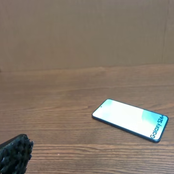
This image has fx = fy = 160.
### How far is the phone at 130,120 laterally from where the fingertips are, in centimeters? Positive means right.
+5.1

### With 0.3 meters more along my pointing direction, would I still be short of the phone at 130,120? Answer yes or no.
no

